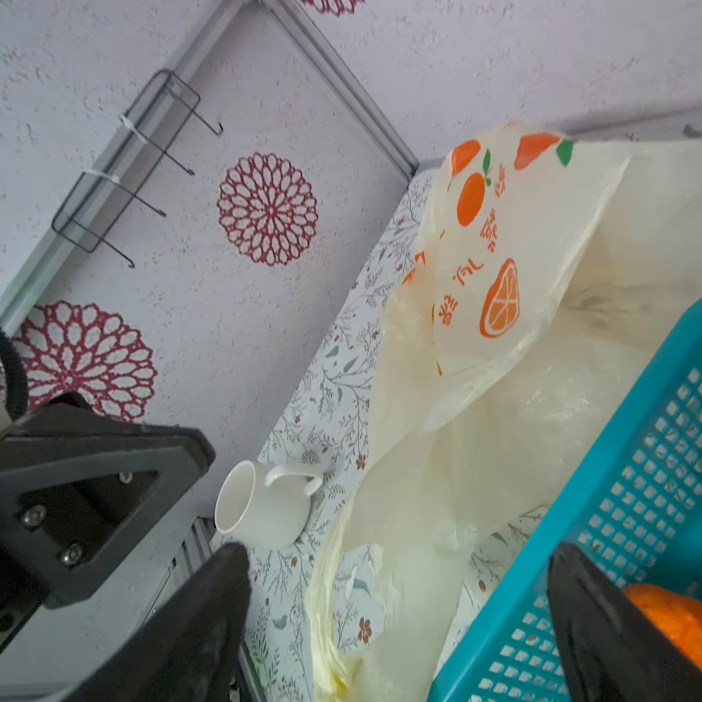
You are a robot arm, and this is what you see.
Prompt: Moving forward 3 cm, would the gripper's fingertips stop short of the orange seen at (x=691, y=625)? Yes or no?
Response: yes

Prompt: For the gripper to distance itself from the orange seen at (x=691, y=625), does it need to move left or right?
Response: left

